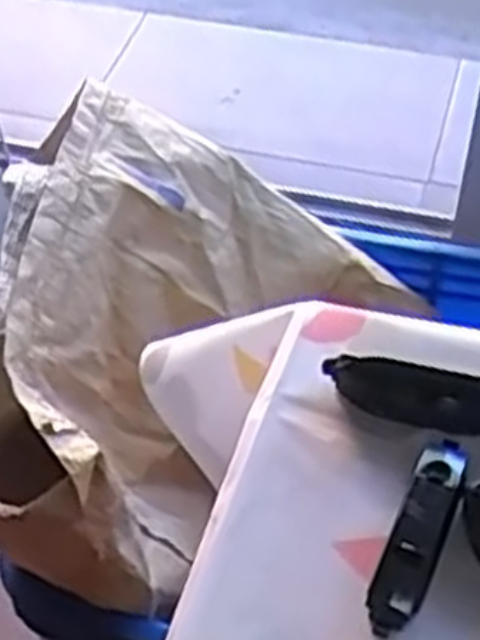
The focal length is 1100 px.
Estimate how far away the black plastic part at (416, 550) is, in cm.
40.4
